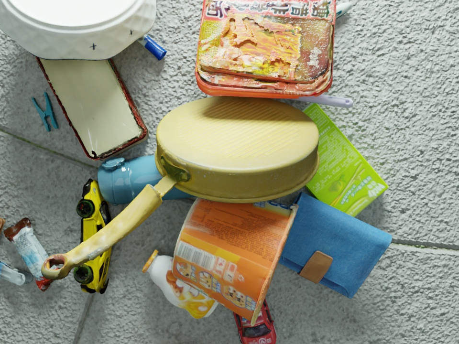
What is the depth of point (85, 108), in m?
0.545
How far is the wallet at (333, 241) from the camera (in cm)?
58.8
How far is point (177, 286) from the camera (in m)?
0.564
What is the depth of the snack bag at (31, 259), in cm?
61.9
